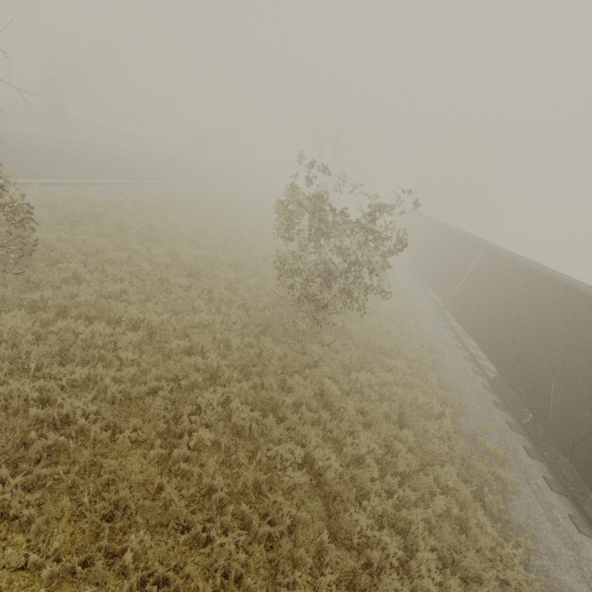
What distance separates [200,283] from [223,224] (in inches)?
317

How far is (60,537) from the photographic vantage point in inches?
158

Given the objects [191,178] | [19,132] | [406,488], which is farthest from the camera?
[191,178]

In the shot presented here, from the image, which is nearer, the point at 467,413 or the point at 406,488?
the point at 406,488

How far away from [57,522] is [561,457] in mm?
11362

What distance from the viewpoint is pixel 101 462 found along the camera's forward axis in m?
4.82

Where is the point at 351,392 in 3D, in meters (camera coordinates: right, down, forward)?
(1.75, 3.02, 9.24)

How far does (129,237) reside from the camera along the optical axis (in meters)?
11.4

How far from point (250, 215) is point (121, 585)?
2089 centimetres

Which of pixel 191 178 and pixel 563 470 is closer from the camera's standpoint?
pixel 563 470

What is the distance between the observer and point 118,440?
5.09m

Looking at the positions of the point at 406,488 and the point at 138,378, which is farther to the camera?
the point at 406,488

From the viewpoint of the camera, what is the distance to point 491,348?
38.2 ft

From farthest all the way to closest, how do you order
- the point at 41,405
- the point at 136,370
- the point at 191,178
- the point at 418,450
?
the point at 191,178
the point at 418,450
the point at 136,370
the point at 41,405

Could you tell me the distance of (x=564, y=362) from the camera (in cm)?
856

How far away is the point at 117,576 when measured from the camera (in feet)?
12.8

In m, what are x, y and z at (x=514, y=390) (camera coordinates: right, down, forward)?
(7.23, 3.13, 9.78)

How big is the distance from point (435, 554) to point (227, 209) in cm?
2021

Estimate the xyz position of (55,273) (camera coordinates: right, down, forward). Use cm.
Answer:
(-614, -58, 754)

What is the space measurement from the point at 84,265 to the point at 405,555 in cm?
1121

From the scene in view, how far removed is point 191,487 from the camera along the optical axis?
5191mm

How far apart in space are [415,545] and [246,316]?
7246 millimetres

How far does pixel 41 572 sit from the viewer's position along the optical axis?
3492 mm
